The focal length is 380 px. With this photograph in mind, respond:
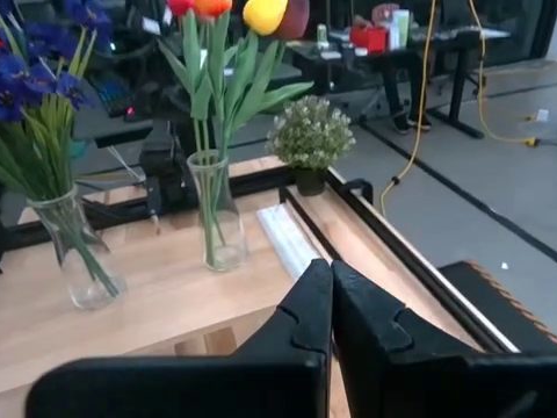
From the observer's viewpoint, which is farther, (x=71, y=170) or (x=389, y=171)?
(x=389, y=171)

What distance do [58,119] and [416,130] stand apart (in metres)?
3.290

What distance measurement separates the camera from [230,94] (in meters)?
0.390

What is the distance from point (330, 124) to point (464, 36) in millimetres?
2392

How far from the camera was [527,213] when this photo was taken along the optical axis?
213.0 cm

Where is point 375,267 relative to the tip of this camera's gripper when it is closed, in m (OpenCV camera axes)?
(0.157, 0.086, 0.555)

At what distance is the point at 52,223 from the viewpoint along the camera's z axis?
1.265ft

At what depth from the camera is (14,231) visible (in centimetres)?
83.3

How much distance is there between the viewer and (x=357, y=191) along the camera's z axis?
861 mm

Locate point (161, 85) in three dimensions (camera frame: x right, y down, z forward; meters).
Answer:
(-0.191, -0.204, 0.628)

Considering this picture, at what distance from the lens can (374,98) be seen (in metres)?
3.508

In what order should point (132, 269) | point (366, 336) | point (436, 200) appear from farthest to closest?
point (436, 200), point (132, 269), point (366, 336)

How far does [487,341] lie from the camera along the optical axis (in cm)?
50.1

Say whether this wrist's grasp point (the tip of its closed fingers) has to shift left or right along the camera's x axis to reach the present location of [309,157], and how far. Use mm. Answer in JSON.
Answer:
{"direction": "right", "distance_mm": 48}

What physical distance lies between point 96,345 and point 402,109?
3289mm

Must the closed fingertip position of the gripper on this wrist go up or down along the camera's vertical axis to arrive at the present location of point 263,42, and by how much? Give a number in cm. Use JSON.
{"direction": "up", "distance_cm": 18.7}

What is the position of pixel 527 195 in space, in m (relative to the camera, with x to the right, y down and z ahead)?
(1.576, -0.085, 2.275)

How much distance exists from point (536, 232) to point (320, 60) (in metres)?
1.618

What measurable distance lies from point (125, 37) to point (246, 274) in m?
0.439

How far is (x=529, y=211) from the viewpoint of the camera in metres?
2.139

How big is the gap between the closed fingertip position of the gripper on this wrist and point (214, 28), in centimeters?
31.8

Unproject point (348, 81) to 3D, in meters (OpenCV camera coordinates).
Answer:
(0.681, -1.225, 3.579)

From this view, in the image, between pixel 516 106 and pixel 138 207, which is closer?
pixel 138 207

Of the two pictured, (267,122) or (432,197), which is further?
(267,122)

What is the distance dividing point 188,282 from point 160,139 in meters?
0.446

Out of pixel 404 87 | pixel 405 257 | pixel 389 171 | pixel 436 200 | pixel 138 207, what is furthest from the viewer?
pixel 404 87

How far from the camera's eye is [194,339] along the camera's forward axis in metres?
0.494
